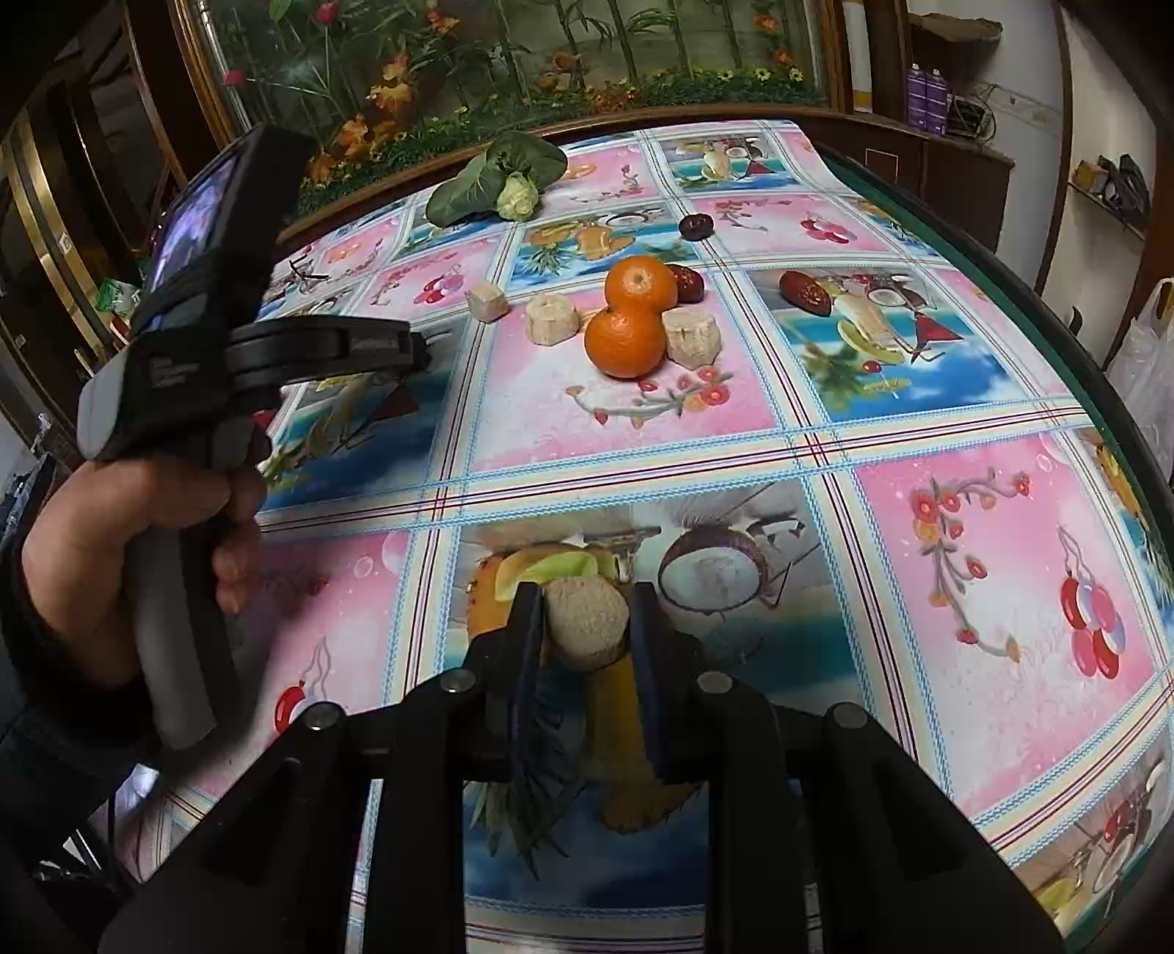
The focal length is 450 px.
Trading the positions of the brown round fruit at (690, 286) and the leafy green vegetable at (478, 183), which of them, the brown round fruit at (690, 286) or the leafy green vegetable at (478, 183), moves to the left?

the brown round fruit

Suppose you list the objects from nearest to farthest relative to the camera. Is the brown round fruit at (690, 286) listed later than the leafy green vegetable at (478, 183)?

no

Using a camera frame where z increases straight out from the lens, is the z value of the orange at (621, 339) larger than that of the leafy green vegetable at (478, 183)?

no

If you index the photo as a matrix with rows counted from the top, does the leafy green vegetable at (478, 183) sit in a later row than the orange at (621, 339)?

no

